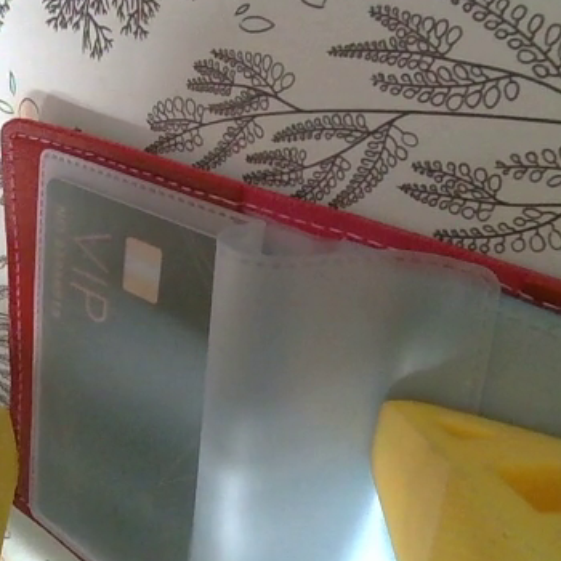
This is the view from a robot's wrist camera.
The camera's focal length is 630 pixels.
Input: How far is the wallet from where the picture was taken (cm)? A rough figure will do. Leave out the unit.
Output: 11
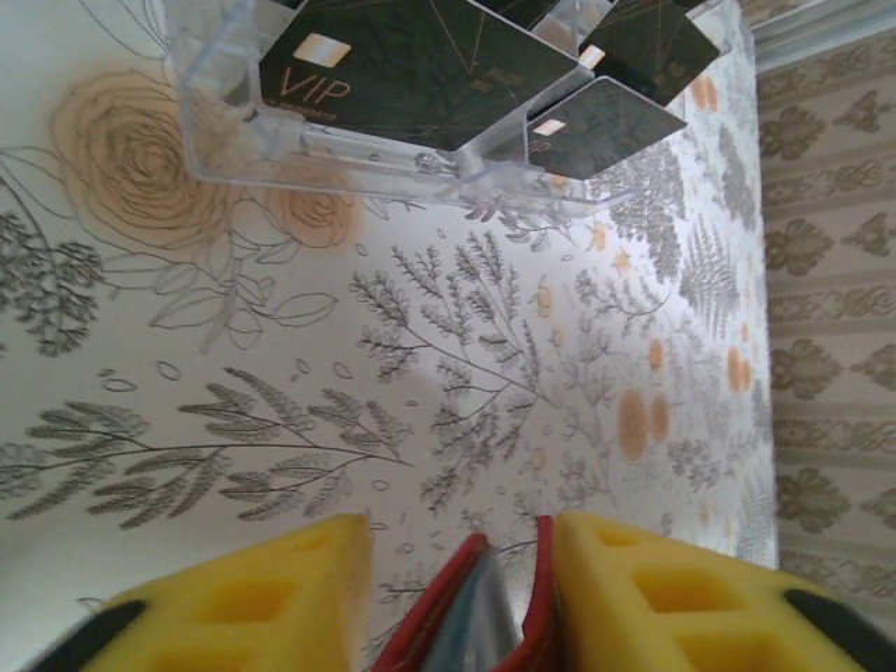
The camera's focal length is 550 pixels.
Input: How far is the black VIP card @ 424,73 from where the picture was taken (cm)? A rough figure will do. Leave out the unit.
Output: 14
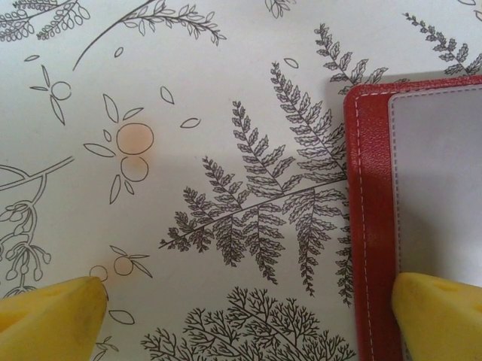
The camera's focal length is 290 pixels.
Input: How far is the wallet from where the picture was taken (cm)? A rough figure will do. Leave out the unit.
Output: 9
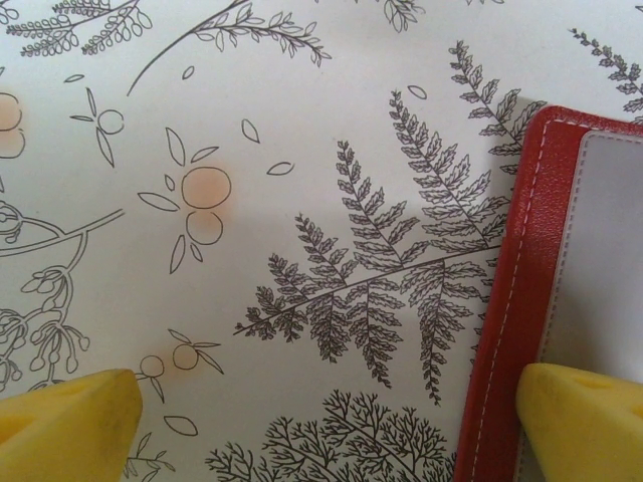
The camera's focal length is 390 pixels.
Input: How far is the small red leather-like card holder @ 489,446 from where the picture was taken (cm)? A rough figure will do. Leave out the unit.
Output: 9
